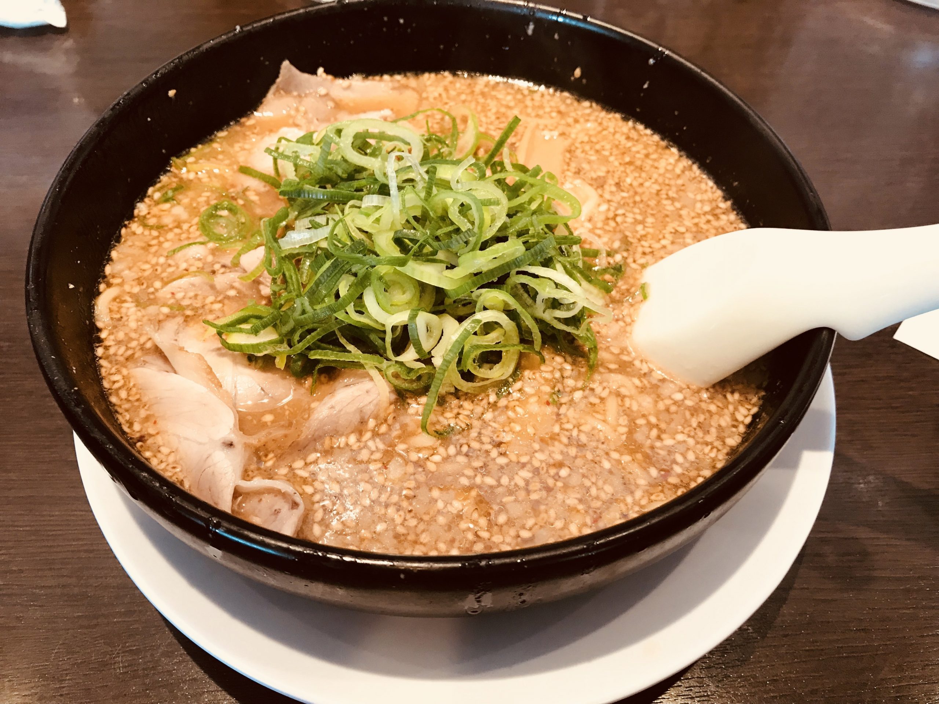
### In the real world, how wide is the ramen soup at (415, 317) in mm?
about 165 mm

### Grasp planning: width of the green garnish at (413, 260) in mm?
about 101 mm

### How far does the camera sit from the pork slice at (195, 433) in mm?
about 187 mm

### Give me the depth of the green garnish at (413, 260). I need it in mm.
about 194 mm

### Estimate how far the ramen soup at (415, 317) lies from the green garnish at (413, 260) in the physical scene. I need it in mm.
about 16 mm

